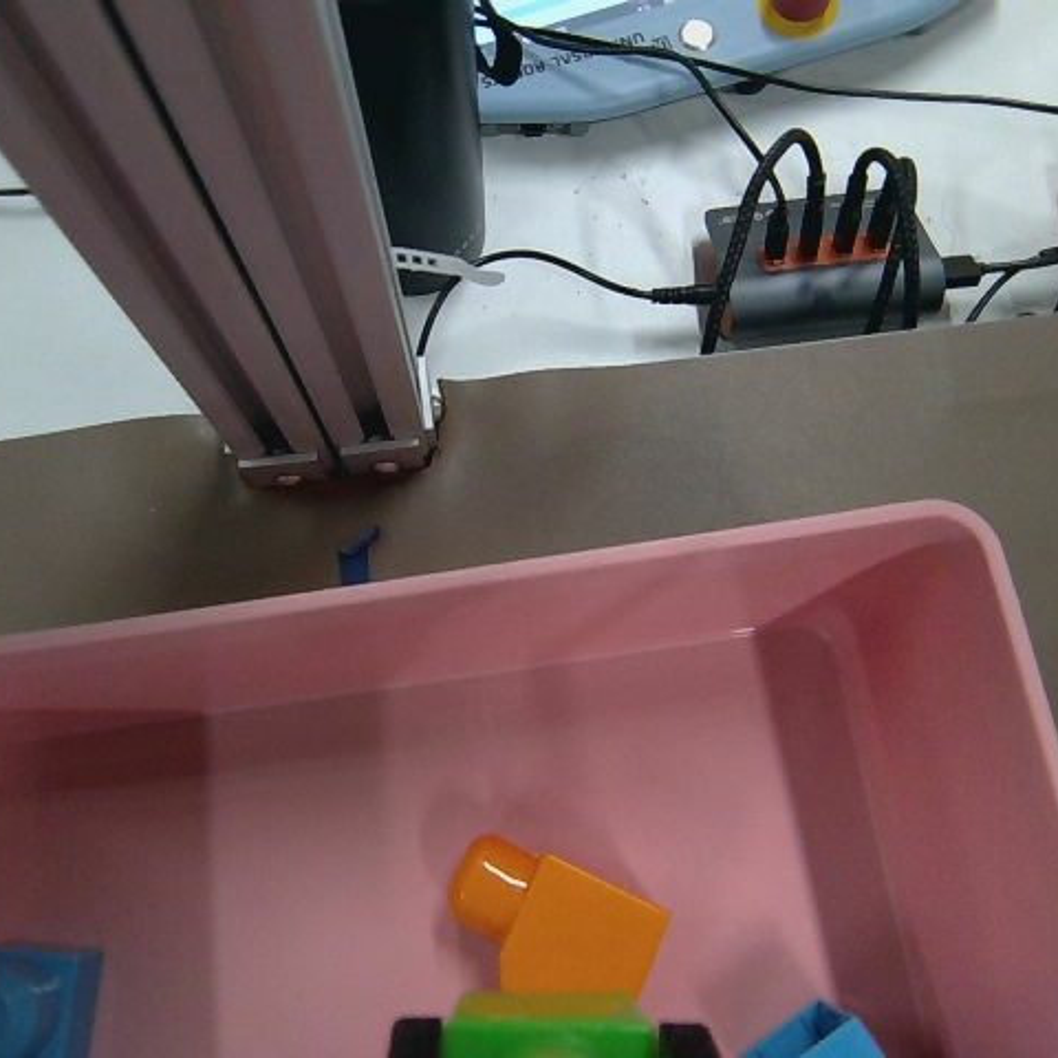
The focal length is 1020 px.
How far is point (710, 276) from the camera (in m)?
0.47
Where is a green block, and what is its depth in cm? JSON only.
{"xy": [497, 1023], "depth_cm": 15.0}
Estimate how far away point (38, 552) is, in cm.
35.2
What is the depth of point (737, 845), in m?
0.31
